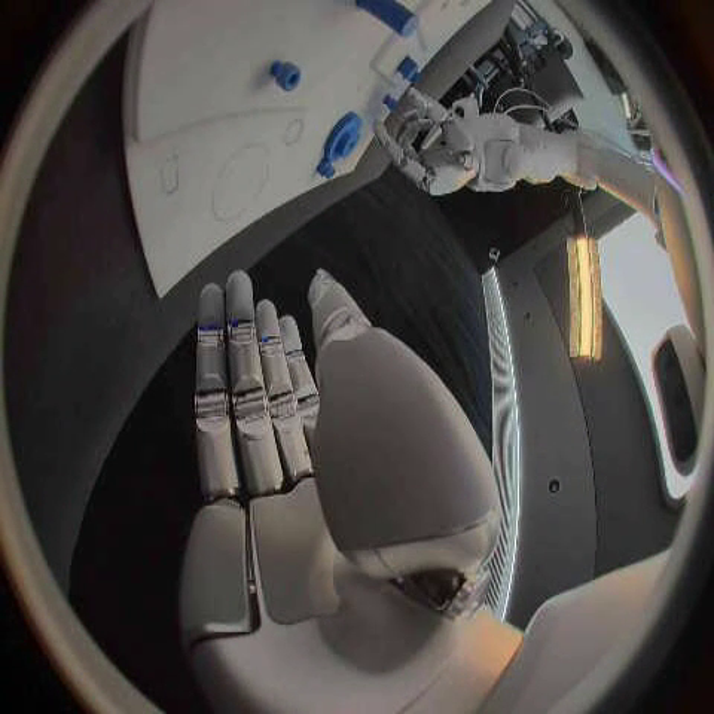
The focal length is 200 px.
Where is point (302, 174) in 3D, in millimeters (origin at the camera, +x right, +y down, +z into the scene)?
(-65, -187, 213)

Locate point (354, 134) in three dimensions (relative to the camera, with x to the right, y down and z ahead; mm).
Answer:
(2, -237, 206)

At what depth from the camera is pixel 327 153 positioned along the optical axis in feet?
0.676

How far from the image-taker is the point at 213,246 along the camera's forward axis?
15.8 centimetres

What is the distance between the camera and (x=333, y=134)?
186 millimetres

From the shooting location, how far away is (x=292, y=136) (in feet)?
0.458

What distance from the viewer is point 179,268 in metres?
0.128

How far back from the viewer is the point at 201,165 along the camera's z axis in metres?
0.085

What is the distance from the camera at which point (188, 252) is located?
0.420 ft

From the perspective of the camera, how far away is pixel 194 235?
0.404 ft

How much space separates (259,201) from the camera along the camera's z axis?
0.592 ft

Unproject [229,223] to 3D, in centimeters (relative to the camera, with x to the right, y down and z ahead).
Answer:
(-12.2, -10.5, 16.0)
